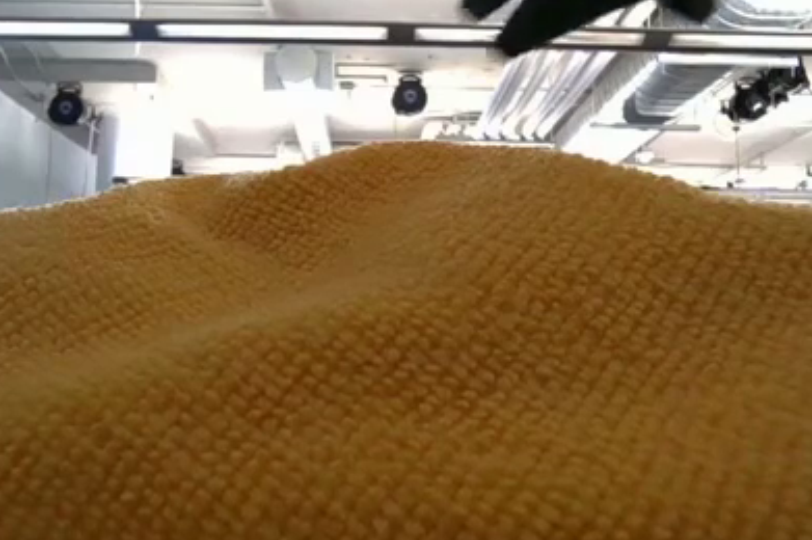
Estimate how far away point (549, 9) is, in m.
0.30
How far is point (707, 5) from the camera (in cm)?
32.6
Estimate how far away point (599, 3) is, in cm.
29.5
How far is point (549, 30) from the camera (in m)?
0.30
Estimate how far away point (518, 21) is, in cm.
30.9
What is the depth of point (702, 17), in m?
0.33
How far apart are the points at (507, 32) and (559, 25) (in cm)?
2.3
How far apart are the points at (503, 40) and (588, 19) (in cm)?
3.8
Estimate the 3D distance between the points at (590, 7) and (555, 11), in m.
0.01
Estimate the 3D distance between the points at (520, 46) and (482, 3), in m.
0.04
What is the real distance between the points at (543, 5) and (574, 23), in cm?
1.6
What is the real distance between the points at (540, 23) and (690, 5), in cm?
7.7
